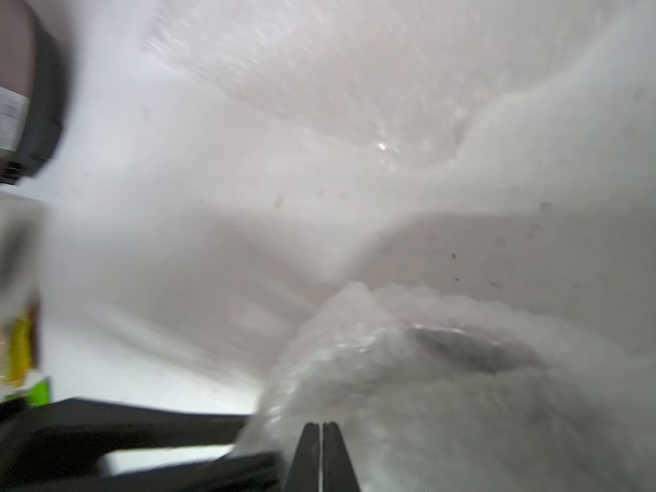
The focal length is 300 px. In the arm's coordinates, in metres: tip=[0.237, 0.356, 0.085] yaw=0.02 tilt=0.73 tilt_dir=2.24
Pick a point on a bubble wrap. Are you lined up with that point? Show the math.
Bubble wrap: pixel (383, 73)
Where the gripper would land if lowered vertically: (383, 386)
Error right in the image ≈ 0.004 m
Error up in the image ≈ 0.154 m
Image right, in the arm's axes = (cos(yaw), sin(yaw)) = (cos(0.02), sin(0.02)) = (1.000, 0.020)
Image up, in the arm's axes = (-sin(yaw), cos(yaw)) = (-0.020, 1.000)
Move = error right × image right + error up × image up = 0.004 × (1.000, 0.020) + 0.154 × (-0.020, 1.000) = (0.001, 0.154) m
Goal = tip + move = (0.237, 0.356) + (0.001, 0.154) = (0.238, 0.510) m
Distance to move = √(0.001² + 0.154²) = 0.154 m
Lined up (within 0.02 m)? 0.154 ≥ 0.02, so no
